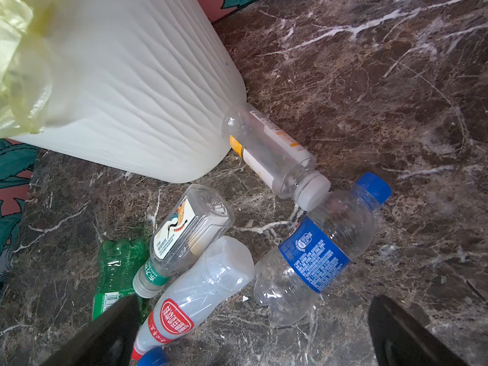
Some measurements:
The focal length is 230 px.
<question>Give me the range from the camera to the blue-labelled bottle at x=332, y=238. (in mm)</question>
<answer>202</answer>
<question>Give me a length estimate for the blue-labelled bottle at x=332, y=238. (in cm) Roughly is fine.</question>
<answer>15</answer>
